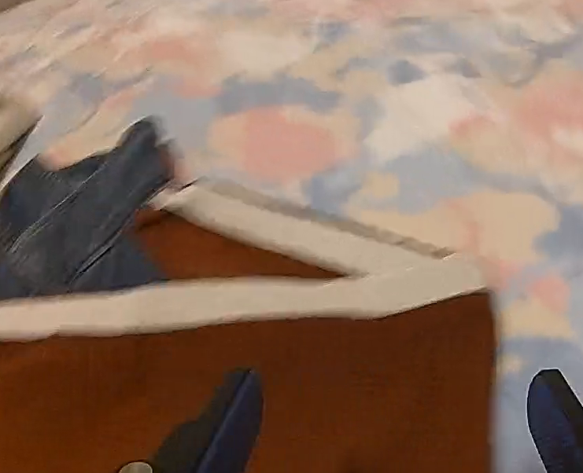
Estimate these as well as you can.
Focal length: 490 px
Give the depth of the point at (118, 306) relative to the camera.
27.5 centimeters.
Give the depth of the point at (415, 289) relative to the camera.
24.9 centimeters.
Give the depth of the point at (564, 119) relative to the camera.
31.5 centimeters.
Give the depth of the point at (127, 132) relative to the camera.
37.8 centimeters.
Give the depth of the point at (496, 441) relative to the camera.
18.7 centimeters.
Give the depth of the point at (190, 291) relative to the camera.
27.4 centimeters.
